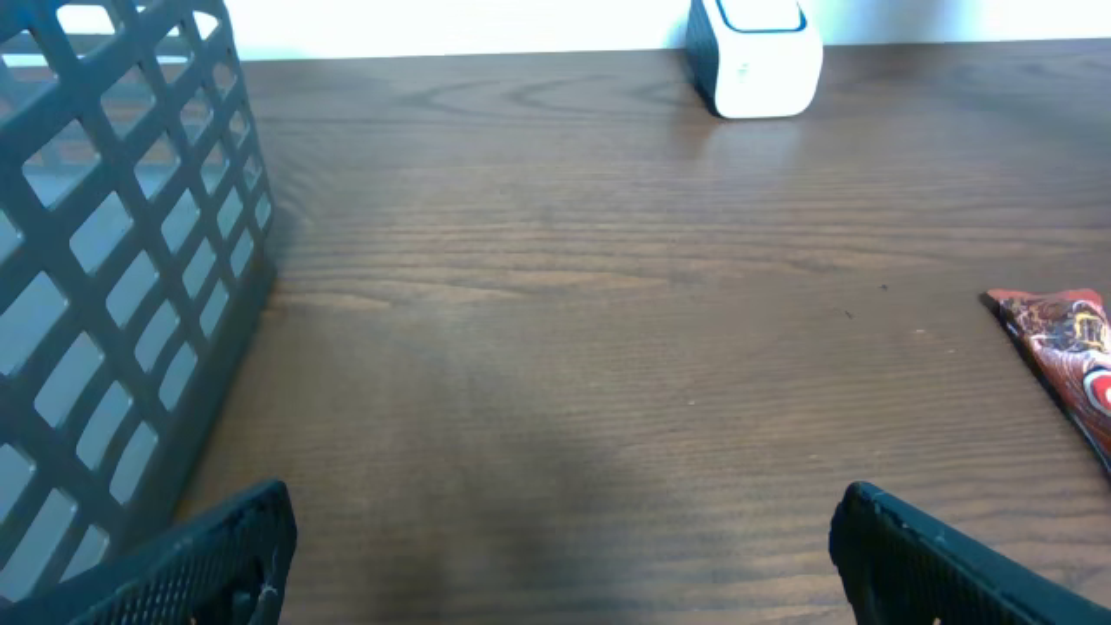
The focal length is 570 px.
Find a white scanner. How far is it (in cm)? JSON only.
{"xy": [754, 42], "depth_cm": 42.9}
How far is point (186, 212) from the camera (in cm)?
21.7
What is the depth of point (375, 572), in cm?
21.2
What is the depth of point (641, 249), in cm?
34.9
